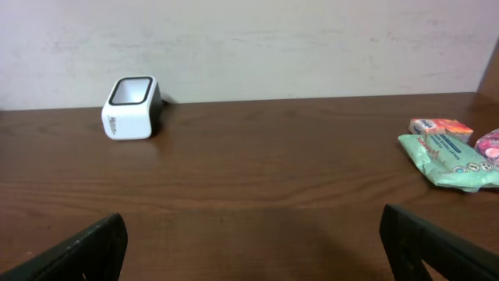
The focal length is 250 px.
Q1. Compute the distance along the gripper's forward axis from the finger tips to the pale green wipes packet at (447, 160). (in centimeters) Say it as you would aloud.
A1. twenty-two centimetres

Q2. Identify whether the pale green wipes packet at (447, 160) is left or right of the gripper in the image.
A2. right

